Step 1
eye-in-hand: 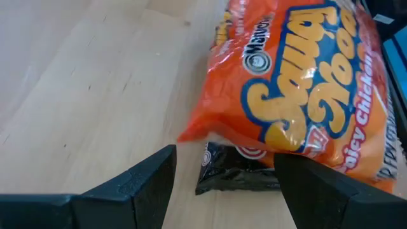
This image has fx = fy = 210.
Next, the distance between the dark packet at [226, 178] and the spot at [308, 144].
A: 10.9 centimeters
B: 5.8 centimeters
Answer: B: 5.8 centimeters
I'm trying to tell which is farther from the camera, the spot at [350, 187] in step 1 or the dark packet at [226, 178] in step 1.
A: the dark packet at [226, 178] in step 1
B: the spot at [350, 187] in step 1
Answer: A: the dark packet at [226, 178] in step 1
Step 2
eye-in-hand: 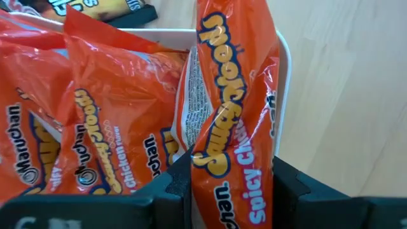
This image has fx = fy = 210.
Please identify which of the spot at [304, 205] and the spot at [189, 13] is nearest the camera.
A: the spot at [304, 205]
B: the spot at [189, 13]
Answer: A: the spot at [304, 205]
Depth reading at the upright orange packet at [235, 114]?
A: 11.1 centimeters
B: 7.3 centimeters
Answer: B: 7.3 centimeters
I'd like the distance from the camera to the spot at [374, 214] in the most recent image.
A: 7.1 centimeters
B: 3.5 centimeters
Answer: B: 3.5 centimeters
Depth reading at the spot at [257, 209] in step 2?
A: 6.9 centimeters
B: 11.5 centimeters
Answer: A: 6.9 centimeters
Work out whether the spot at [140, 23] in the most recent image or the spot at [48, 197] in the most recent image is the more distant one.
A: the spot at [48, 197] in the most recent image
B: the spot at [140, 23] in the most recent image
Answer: B: the spot at [140, 23] in the most recent image
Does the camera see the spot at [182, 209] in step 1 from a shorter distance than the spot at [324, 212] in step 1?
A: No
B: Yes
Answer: A: No
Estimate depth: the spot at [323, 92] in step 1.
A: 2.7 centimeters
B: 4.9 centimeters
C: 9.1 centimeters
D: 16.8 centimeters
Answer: C: 9.1 centimeters
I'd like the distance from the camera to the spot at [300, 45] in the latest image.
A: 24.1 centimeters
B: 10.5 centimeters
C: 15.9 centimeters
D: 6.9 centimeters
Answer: C: 15.9 centimeters
